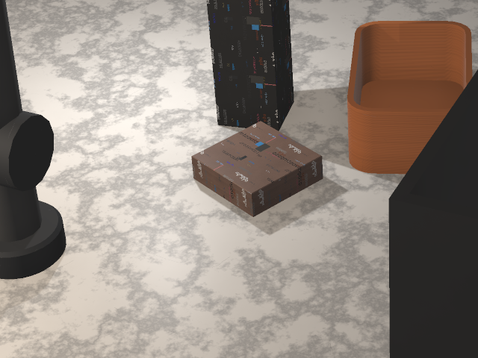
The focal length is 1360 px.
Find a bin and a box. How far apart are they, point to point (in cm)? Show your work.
Bin: pixel (402, 81), depth ≈ 165.3 cm
Box: pixel (257, 168), depth ≈ 147.0 cm
Gap in the image plane ≈ 20.9 cm
Depth gap = 165.3 - 147.0 = 18.3 cm
Distance = √(gap in the image plane² + depth gap²) = √(20.9² + 18.3²) = 27.8 cm
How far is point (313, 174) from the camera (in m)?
1.485
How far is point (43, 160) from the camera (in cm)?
135.7
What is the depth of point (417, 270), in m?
1.114
